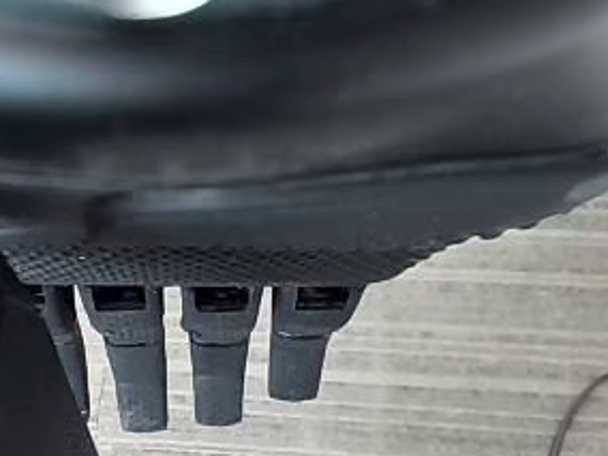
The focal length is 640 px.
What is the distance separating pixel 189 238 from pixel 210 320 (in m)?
0.068

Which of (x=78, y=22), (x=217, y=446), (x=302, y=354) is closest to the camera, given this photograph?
(x=78, y=22)

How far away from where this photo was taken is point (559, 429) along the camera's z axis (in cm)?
66.8

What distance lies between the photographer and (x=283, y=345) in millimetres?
161

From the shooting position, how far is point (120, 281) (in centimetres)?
9.0

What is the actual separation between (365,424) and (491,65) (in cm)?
63.1

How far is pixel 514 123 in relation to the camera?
0.219 ft

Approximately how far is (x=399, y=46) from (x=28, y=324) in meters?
0.042

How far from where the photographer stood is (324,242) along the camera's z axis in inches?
3.14

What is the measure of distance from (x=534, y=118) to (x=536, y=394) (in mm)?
673

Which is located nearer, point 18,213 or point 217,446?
point 18,213

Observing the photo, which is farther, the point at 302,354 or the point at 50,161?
the point at 302,354

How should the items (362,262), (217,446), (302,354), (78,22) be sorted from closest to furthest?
(78,22) → (362,262) → (302,354) → (217,446)

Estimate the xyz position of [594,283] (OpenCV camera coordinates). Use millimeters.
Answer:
(298, 63, 729)

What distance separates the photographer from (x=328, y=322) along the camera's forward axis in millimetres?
144

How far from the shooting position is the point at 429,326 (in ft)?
2.285

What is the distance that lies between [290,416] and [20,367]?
614 mm

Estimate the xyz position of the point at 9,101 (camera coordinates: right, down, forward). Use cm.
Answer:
(-2.2, -1.0, 4.8)

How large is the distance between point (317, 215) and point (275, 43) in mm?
24

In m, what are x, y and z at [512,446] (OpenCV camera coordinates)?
(0.208, 0.220, 0.658)

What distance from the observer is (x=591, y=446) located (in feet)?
2.189

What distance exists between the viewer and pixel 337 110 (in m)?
0.057

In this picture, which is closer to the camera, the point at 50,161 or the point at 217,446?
the point at 50,161
